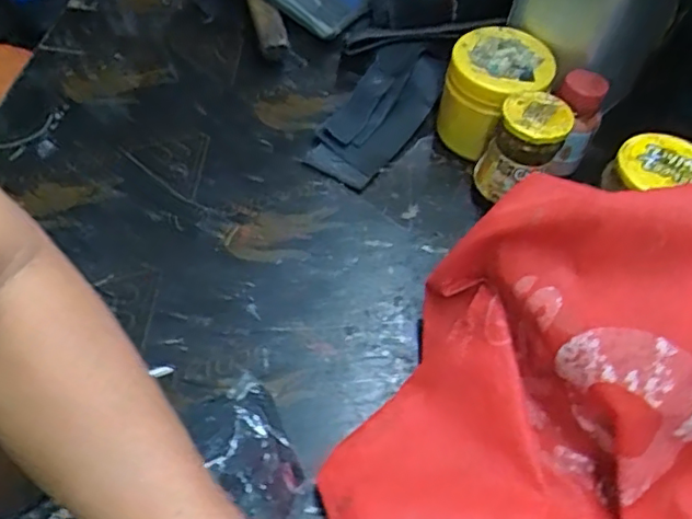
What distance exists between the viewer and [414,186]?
0.638m

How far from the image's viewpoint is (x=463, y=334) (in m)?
0.466

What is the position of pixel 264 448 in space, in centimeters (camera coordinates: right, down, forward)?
(-5.2, 12.0, 42.0)

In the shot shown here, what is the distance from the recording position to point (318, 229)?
1.913 feet

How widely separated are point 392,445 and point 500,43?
1.180 feet

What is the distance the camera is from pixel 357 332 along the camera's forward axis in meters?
0.522

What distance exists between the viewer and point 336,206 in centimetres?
60.5

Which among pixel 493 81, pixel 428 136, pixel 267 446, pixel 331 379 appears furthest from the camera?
pixel 428 136

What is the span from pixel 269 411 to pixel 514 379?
0.533 feet

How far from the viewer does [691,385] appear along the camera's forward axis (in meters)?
0.359

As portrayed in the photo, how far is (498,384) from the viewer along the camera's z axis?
1.416ft

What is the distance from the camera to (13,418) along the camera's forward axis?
0.971ft

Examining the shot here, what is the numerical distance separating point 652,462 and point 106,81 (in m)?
0.614

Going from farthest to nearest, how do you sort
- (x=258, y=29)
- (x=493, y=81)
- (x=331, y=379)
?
(x=258, y=29) → (x=493, y=81) → (x=331, y=379)

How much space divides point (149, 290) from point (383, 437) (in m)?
0.223

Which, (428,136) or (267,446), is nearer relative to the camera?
(267,446)

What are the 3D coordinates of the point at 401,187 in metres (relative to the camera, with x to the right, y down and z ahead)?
(0.053, -0.069, 0.633)

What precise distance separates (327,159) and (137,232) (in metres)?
0.190

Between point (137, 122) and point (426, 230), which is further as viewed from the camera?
point (137, 122)

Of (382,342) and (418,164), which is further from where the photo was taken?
(418,164)

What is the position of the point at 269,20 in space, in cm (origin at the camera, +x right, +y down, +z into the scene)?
(-8.5, -26.6, 73.3)

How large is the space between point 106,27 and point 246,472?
584 millimetres

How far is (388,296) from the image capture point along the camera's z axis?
1.784 ft
